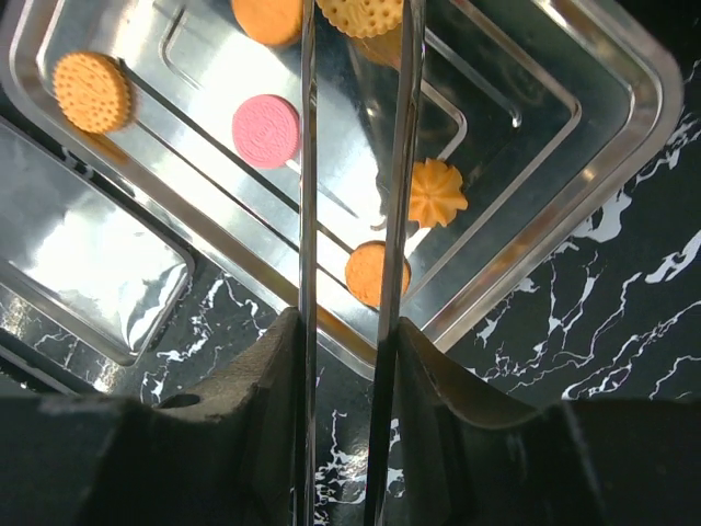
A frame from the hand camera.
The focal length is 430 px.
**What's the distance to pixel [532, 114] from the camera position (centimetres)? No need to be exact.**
approximately 24 cm

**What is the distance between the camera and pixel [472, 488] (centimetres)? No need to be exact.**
approximately 6 cm

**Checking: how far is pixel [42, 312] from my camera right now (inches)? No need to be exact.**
approximately 13 in

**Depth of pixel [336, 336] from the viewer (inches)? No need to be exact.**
approximately 12 in

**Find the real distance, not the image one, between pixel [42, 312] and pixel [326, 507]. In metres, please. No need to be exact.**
approximately 0.28 m

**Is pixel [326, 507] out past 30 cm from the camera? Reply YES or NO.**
YES

